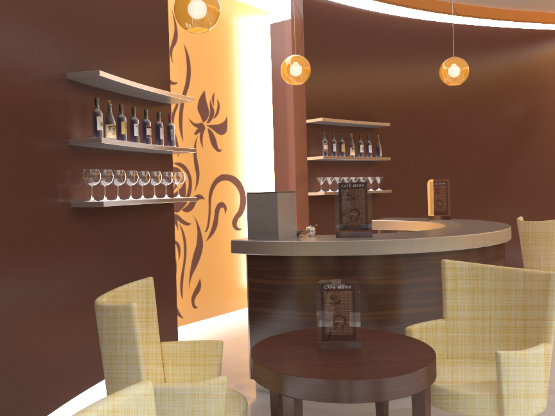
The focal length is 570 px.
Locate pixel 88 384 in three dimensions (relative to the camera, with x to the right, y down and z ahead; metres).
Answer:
(-1.32, 1.23, 3.97)

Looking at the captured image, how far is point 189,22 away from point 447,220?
3366 millimetres

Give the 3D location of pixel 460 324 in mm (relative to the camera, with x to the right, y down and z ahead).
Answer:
(1053, 670, 3329)

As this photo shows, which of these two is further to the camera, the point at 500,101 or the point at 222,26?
the point at 500,101

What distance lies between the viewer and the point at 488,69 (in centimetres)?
856

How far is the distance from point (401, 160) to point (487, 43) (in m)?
2.38

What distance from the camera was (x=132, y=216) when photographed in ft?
14.9

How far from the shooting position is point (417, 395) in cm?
248

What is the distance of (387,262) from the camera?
3887 millimetres

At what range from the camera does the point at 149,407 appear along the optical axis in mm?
1299

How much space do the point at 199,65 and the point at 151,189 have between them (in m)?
2.22

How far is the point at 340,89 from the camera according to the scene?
7221 mm

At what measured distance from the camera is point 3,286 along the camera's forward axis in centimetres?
307

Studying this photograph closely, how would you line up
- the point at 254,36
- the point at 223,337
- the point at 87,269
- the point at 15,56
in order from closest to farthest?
the point at 15,56, the point at 87,269, the point at 223,337, the point at 254,36

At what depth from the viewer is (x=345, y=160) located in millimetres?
7272

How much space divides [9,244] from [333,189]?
15.1 ft

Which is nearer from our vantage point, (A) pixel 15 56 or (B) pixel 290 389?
(B) pixel 290 389

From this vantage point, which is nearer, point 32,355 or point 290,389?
point 290,389

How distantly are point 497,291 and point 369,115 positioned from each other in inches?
182

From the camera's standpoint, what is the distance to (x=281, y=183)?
8.01 metres

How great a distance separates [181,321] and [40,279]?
9.51 ft

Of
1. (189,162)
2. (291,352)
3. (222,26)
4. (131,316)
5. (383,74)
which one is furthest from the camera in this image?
(383,74)

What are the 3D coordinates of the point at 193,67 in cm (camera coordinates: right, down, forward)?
(-94, -158, 635)
